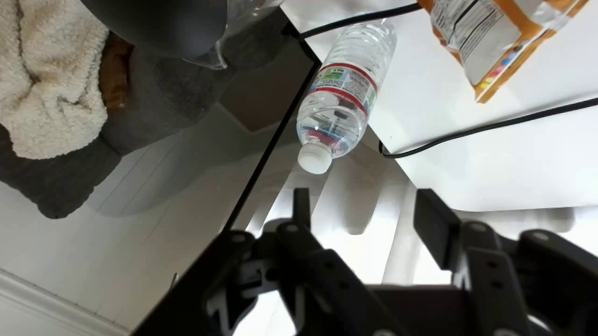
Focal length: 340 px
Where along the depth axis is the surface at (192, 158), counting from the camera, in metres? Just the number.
1.822
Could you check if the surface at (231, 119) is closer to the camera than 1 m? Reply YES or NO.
NO
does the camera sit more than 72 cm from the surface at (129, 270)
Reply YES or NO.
YES
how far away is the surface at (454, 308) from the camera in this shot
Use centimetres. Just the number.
8.8
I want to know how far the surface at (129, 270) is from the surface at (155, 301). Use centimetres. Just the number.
18.0
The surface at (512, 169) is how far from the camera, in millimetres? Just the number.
492
